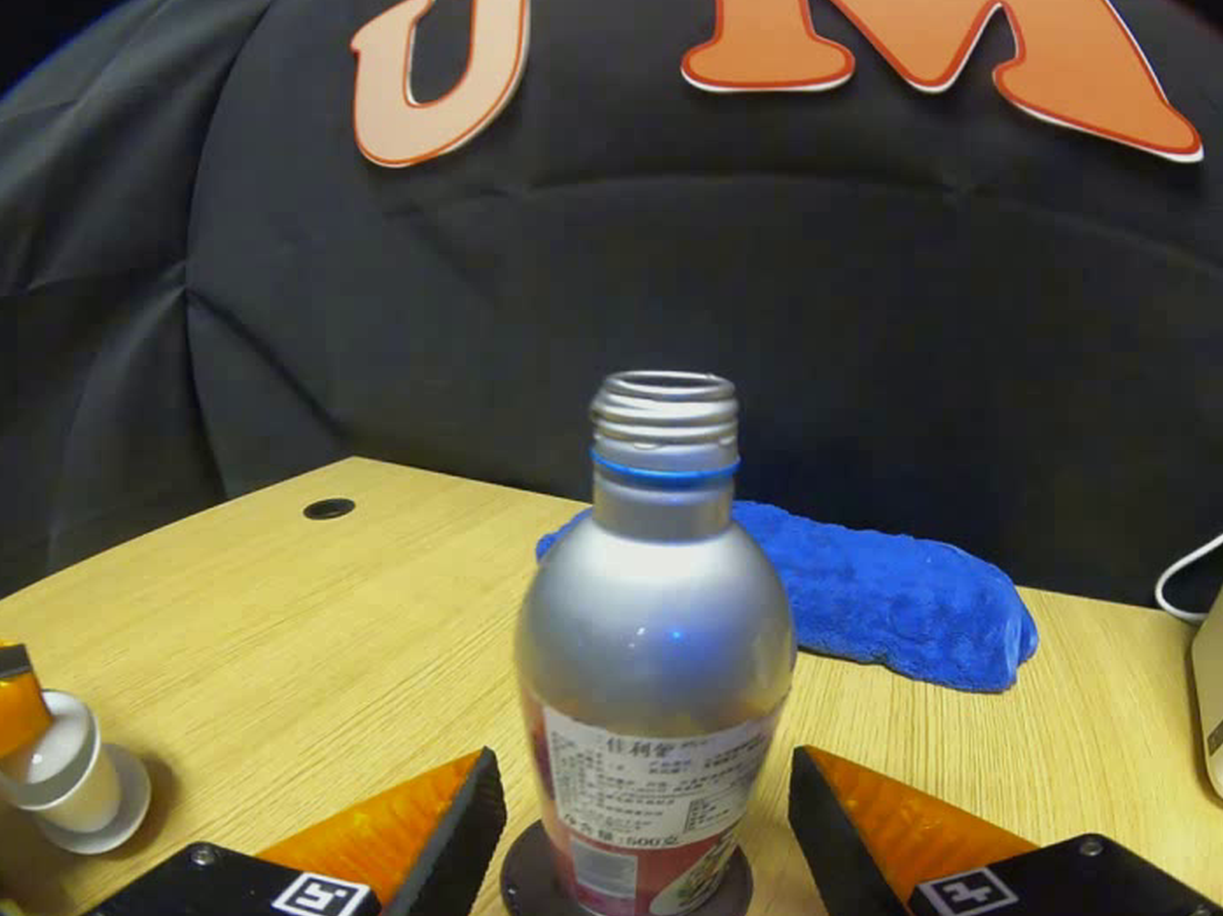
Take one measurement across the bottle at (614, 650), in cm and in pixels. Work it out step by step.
True span ≈ 5.4 cm
Edges: (517, 667), (791, 621)
Apparent span = √((791 - 517)² + (667 - 621)²) = 278 px
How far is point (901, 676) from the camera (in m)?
0.310
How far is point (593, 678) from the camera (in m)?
0.095
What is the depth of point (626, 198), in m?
0.363
